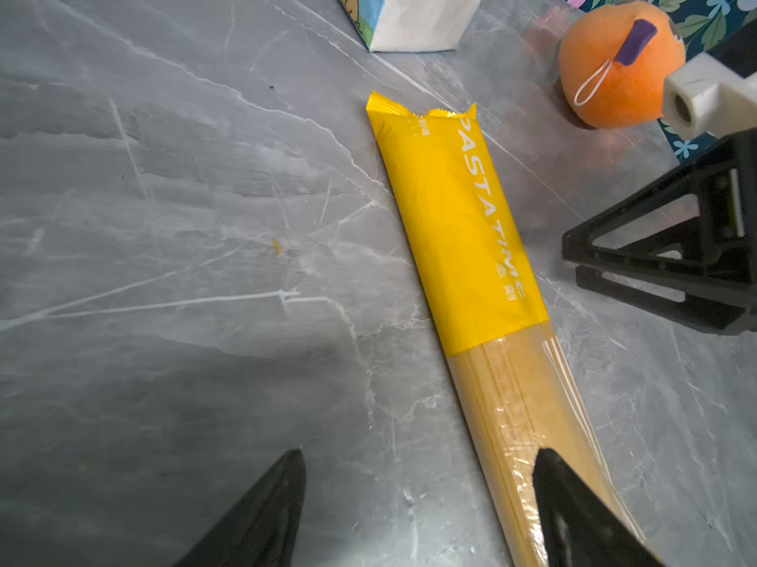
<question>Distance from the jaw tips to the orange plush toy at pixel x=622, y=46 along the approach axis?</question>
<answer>27.2 cm</answer>
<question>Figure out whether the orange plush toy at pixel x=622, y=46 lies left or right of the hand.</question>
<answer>right</answer>
